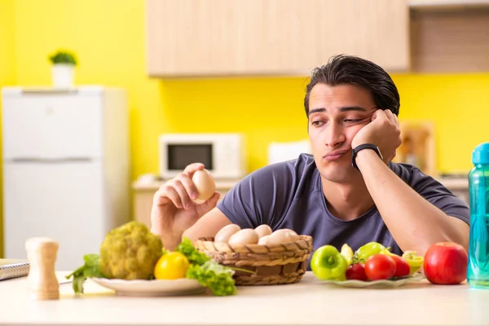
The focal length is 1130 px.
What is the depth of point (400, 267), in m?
2.061
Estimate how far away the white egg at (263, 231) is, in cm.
207.0
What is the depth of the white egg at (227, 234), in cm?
207.1
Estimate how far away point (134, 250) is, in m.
1.935
